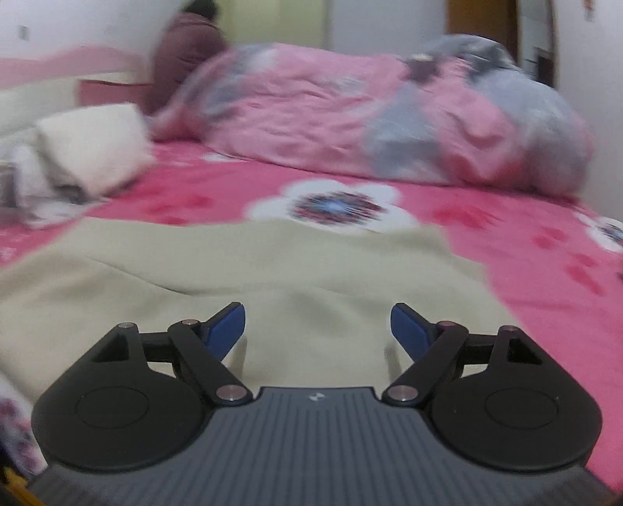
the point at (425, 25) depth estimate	1.85 meters
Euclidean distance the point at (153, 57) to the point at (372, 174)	1.32 meters
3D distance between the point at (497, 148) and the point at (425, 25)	2.24 meters
